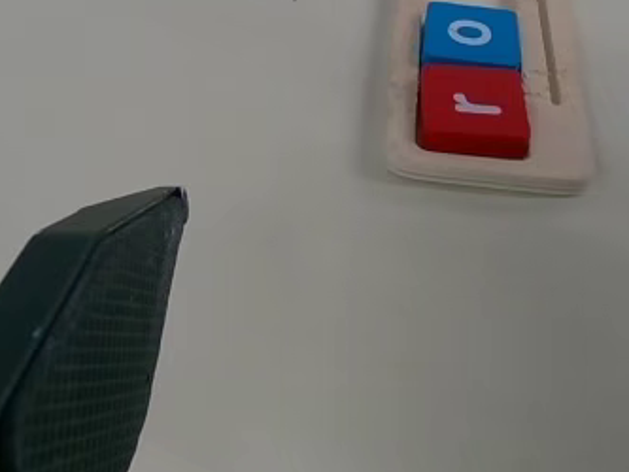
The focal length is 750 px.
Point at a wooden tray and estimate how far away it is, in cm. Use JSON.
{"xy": [567, 123], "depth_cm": 22.9}
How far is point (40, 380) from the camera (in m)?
0.06
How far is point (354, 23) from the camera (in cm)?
26.7
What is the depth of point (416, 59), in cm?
24.6
